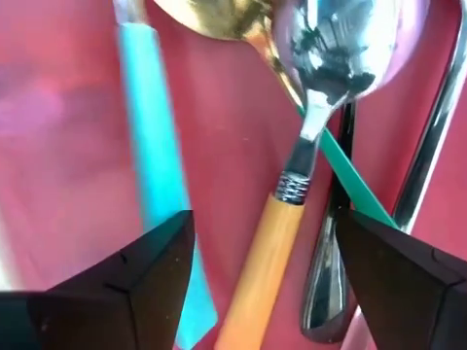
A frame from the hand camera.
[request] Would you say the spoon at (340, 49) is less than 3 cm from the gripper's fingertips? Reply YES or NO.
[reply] NO
